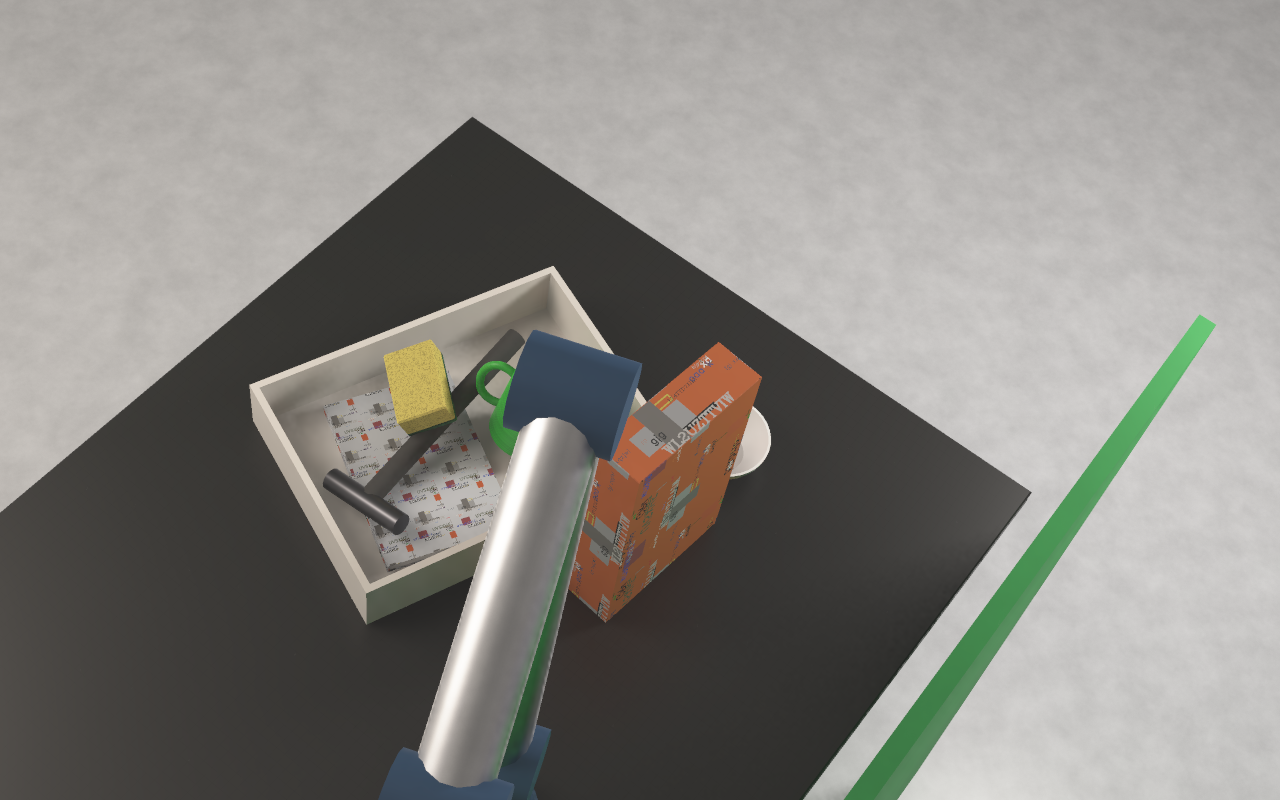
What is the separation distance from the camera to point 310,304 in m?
2.191

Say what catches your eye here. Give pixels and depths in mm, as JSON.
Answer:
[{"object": "book", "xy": [429, 490], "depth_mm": 2047}, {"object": "hammer", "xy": [413, 450], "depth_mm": 2033}]

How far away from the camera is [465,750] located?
126.3 cm

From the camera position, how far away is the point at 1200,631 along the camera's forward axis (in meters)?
3.041

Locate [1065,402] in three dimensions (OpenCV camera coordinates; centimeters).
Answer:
(78.6, 0.5, 327.7)

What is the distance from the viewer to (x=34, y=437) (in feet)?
9.736

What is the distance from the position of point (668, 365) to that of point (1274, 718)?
4.590 ft

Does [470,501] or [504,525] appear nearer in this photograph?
[504,525]

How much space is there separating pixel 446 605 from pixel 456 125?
1672 mm

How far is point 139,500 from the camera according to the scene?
2.012 meters

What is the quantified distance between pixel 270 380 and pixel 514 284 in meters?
0.319

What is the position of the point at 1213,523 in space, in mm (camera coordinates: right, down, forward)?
(1025, 221, 3169)

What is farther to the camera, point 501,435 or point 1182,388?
point 1182,388

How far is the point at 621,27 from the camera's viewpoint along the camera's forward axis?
12.044ft

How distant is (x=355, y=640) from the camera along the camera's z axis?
195.0cm

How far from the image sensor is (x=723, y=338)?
7.354ft

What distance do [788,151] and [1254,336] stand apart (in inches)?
38.24

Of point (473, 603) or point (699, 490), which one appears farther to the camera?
point (699, 490)
